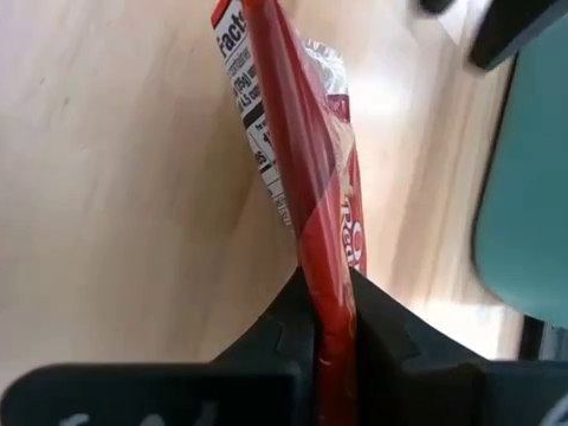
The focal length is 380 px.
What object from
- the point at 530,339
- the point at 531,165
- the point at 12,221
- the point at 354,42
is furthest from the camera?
the point at 530,339

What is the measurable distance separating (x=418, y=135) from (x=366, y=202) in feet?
0.203

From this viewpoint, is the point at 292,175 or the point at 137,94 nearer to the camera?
the point at 292,175

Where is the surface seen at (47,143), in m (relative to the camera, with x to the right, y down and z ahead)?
(-0.059, -0.017, 0.098)

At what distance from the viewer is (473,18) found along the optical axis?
26.1cm

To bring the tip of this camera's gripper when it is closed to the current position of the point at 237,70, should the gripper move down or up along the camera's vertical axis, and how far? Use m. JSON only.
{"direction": "up", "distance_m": 0.053}

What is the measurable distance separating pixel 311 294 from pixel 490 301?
30.0 centimetres

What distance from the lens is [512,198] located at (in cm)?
26.4

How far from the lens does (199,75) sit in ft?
0.411

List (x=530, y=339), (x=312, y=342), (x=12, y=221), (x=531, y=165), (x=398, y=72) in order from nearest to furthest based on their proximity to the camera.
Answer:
(x=312, y=342) → (x=12, y=221) → (x=398, y=72) → (x=531, y=165) → (x=530, y=339)

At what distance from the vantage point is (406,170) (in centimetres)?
21.5

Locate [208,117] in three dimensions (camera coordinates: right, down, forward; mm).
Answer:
(-25, -32, 129)

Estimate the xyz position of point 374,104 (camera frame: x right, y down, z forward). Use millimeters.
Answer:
(45, -54, 191)

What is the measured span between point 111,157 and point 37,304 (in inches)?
1.67

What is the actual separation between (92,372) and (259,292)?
113mm

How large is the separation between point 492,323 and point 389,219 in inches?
7.73

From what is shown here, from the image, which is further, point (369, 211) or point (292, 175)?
point (369, 211)

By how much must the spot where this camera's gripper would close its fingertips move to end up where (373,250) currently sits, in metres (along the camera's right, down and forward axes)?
(0.033, 0.001, 0.090)

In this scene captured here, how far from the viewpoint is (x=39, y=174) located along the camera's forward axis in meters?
0.097

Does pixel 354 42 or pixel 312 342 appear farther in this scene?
pixel 354 42

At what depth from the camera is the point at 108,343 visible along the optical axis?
0.111 m

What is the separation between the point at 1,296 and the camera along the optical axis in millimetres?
94

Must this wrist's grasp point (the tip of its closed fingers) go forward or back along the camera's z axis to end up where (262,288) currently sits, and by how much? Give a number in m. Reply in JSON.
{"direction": "forward", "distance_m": 0.040}

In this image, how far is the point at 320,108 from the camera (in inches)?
3.32

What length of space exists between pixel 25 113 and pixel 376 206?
0.153 meters

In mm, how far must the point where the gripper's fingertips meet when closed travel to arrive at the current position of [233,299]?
47

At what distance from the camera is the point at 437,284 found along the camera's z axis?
25.2 centimetres
